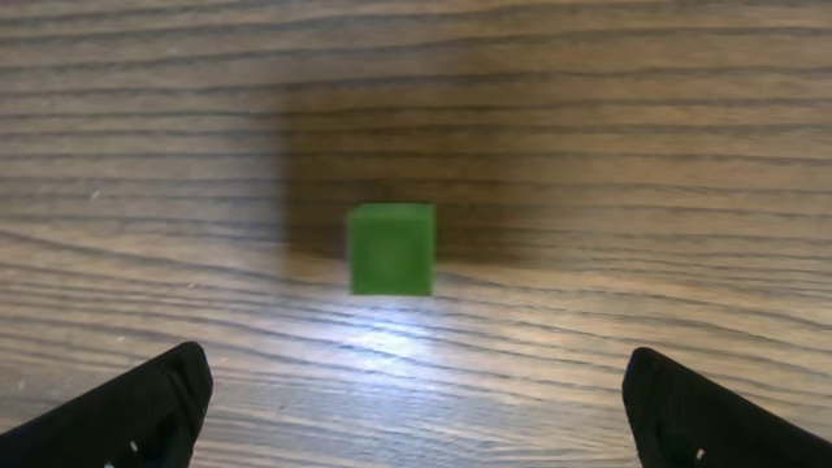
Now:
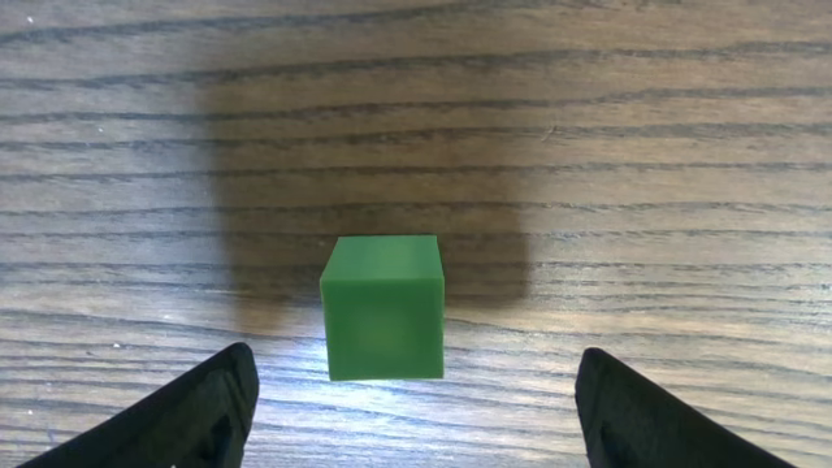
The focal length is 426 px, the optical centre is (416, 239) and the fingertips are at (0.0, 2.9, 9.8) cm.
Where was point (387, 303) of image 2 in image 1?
[394, 234]
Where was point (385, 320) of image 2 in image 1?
[392, 247]
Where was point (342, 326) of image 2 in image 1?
[363, 251]
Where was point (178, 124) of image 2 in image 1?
[255, 119]
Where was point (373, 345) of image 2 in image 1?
[381, 266]
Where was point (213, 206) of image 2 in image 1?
[274, 178]
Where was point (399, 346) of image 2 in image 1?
[399, 268]
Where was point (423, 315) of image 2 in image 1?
[417, 244]
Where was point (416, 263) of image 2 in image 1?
[416, 211]
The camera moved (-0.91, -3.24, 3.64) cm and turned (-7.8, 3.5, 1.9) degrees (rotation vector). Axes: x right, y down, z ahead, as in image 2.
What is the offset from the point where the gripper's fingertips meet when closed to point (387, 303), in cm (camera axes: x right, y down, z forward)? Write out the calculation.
Same point in image 1: (394, 234)
Lens distortion: small
Corrected for the turn = (394, 234) rotated by (7.8, -3.5, -1.9) degrees = (366, 177)
Parallax in y = 177 − 303 = -126 px
Pixels from centre = 177 − 239 = -62 px
Depth = (focal length × move down − pixels from centre × move ahead) ÷ parallax = (426 × (-3.24) − (-62) × 3.64) ÷ (-126) = (-1380.24 − (-225.68)) ÷ (-126) = -1154.56 ÷ (-126) = 9.2 cm
Right of the camera = (x − centre x) × depth ÷ focal length = (387 − 416) × 9.2 ÷ 426 = -0.6 cm
Down from the camera = (y − centre y) × depth ÷ focal length = (303 − 239) × 9.2 ÷ 426 = 1.4 cm
Offset = (right, down, depth) − fingertips = (-0.6, 1.4, 9.2) − (0.0, 2.9, 9.8) = (-0.6, -1.5, -0.6) cm
Between the fingers? maybe
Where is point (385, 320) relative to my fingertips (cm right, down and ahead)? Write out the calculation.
Same point in image 1: (392, 247)
Lens distortion: small
Corrected for the turn = (392, 247) rotated by (7.8, -3.5, -1.9) degrees = (365, 190)
Parallax in y = 190 − 320 = -130 px
Pixels from centre = 190 − 239 = -49 px
Depth = (focal length × move down − pixels from centre × move ahead) ÷ parallax = (426 × (-3.24) − (-49) × 3.64) ÷ (-130) = (-1380.24 − (-178.36)) ÷ (-130) = -1201.88 ÷ (-130) = 9.2 cm
Right of the camera = (x − centre x) × depth ÷ focal length = (385 − 416) × 9.2 ÷ 426 = -0.7 cm
Down from the camera = (y − centre y) × depth ÷ focal length = (320 − 239) × 9.2 ÷ 426 = 1.7 cm
Offset = (right, down, depth) − fingertips = (-0.7, 1.7, 9.2) − (0.0, 2.9, 9.8) = (-0.7, -1.2, -0.6) cm
Between the fingers? maybe
